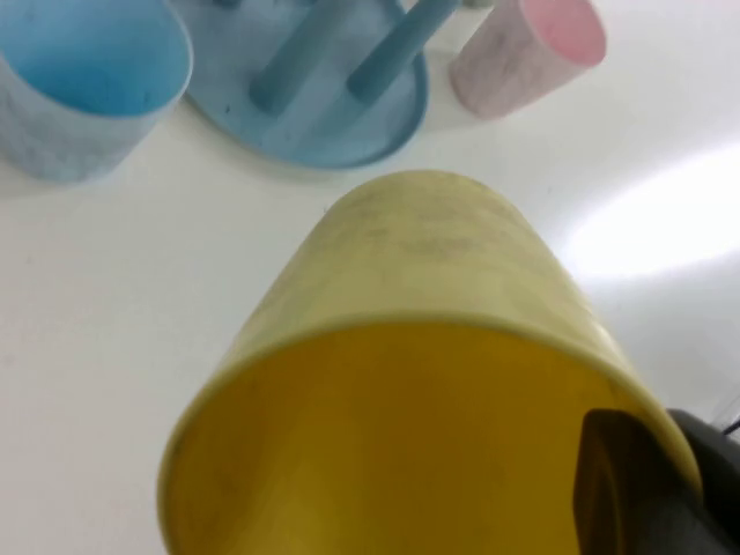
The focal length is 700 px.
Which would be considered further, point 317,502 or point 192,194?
point 192,194

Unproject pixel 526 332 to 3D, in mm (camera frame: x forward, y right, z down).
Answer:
(83, 19, 5)

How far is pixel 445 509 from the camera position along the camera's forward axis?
152 mm

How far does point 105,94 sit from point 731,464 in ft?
1.071

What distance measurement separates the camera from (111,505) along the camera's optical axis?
1.029 ft

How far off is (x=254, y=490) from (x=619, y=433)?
0.069 meters

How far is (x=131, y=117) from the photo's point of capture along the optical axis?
27.7cm

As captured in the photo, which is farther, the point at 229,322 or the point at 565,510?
the point at 229,322

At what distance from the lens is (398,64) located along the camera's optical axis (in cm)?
42.9

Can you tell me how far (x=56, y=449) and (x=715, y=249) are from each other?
54.5 centimetres

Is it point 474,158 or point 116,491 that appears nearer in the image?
point 116,491

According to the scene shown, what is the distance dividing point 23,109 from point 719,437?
0.279 m

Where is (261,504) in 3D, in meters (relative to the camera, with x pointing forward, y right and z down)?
(0.135, -0.020, 0.042)

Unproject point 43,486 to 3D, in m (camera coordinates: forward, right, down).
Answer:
(0.303, -0.139, 0.086)

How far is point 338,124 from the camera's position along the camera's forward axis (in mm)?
446

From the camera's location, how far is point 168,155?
383 mm

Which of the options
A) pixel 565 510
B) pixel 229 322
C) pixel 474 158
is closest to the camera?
pixel 565 510

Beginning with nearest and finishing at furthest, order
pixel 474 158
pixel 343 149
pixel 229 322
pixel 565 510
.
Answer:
1. pixel 565 510
2. pixel 229 322
3. pixel 343 149
4. pixel 474 158

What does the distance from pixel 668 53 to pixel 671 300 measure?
26.9 cm

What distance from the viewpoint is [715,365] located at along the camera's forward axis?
56.1 centimetres

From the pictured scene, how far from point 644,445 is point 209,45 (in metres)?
0.385

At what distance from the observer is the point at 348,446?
0.159 metres

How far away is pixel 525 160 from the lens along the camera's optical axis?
0.528 meters
